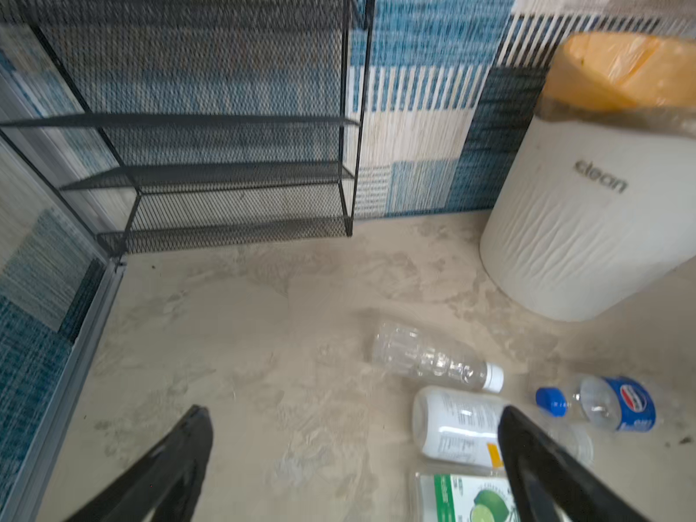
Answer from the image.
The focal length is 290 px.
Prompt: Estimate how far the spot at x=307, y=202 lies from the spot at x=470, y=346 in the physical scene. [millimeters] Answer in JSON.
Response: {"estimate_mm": 348}

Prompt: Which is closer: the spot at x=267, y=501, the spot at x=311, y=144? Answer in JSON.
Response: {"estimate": "spot at x=267, y=501"}

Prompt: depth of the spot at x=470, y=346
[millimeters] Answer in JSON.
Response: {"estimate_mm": 427}

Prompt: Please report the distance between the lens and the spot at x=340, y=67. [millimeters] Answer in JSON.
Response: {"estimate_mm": 390}

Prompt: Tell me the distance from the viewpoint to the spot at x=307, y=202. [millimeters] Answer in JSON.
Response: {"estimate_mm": 526}

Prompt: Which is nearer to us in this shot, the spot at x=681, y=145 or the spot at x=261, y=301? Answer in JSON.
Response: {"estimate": "spot at x=681, y=145"}

